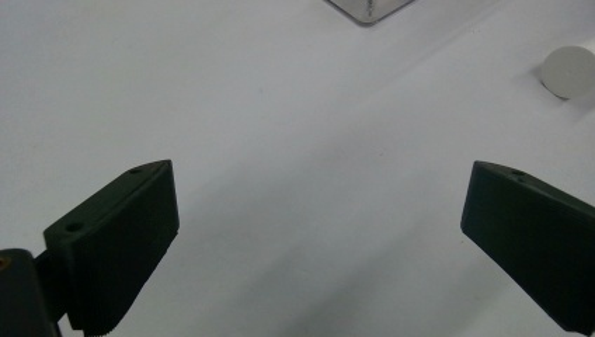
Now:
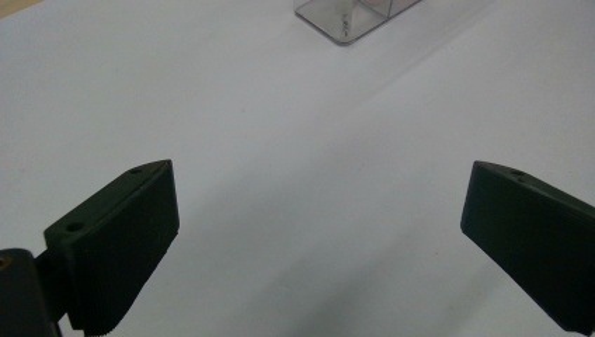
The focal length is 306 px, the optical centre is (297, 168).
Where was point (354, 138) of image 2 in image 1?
[375, 128]
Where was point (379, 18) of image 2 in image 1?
out of view
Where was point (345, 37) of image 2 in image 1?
[369, 17]
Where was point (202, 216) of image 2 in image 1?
[208, 207]
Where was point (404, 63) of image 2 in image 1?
[432, 48]
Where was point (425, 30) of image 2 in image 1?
[456, 12]
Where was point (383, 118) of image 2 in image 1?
[408, 107]
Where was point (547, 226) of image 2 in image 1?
on the gripper
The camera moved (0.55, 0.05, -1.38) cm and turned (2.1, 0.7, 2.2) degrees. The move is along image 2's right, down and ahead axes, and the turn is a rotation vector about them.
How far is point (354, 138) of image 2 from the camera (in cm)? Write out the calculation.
Same point in image 1: (375, 128)
Lens distortion: small
Corrected for the turn = (375, 128) rotated by (-2.1, -0.7, -2.2) degrees = (369, 137)
Shift in x = 369 - 354 = 15 px
Pixels from centre = 369 - 297 = 72 px
Depth = (focal length · move right - pixels from centre · move ahead) / shift = (306 · 0.55 - 72 · (-1.38)) / 15 = (168.3 - (-99.36)) / 15 = 267.66 / 15 = 17.8 cm
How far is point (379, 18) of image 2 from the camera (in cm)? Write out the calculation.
Same point in image 1: out of view, so can't triangulate
Estimated depth ≈ 21.8 cm
